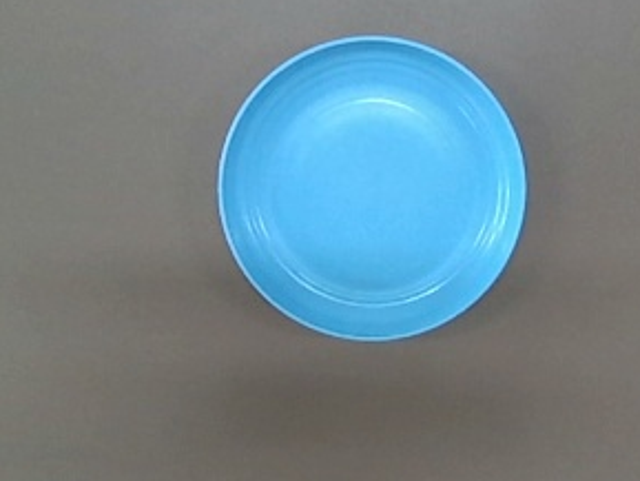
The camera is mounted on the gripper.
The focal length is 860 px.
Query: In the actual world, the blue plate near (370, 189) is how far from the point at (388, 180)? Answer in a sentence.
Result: The distance from the blue plate near (370, 189) to the point at (388, 180) is 1.3 centimetres.
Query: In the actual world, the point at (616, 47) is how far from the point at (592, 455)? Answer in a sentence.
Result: The distance from the point at (616, 47) to the point at (592, 455) is 28.4 centimetres.
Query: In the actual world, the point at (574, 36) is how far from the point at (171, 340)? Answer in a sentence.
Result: The distance from the point at (574, 36) to the point at (171, 340) is 33.8 centimetres.
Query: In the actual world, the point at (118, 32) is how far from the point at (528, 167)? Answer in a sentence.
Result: The distance from the point at (118, 32) to the point at (528, 167) is 28.1 centimetres.
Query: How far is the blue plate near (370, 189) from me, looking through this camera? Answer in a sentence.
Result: The camera depth at the blue plate near (370, 189) is 56.5 centimetres.
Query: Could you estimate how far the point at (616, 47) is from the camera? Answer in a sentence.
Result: Seen from the camera, the point at (616, 47) lies at a depth of 54.4 centimetres.
